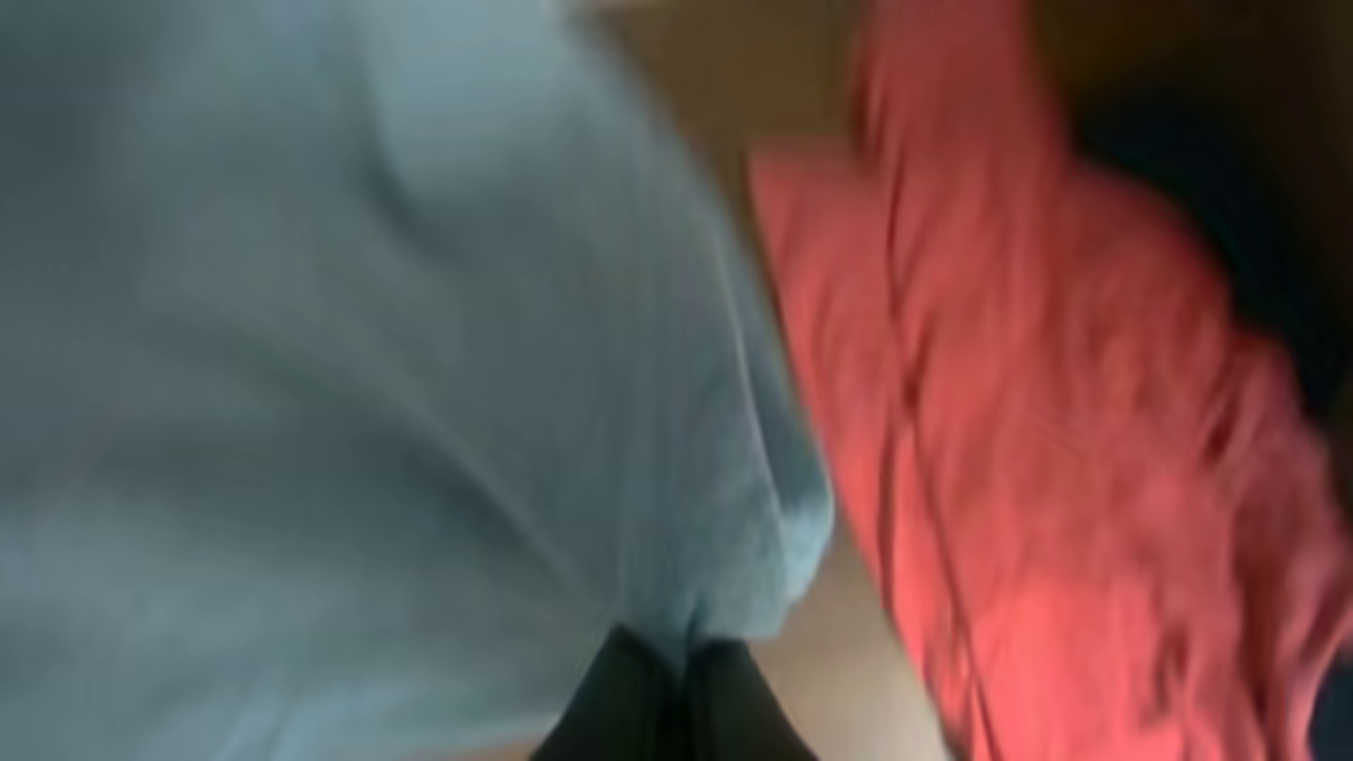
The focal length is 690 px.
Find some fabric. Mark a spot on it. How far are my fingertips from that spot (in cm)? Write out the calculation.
Where the fingertips would meet: pixel (668, 631), depth ≈ 9.5 cm
Fabric: pixel (1079, 455), depth ≈ 40.9 cm
Ahead = object depth - fingertip depth = 40.9 - 9.5 = 31.4 cm
Right of the fingertips ≈ 24.6 cm
Down from the fingertips ≈ 1.1 cm
Straight-line distance = √(ahead² + right² + down²) = √(31.4² + 24.6² + 1.1²) = 39.9 cm
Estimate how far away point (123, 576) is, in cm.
31.0
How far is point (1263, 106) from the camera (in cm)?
44.0
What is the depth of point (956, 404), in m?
0.42
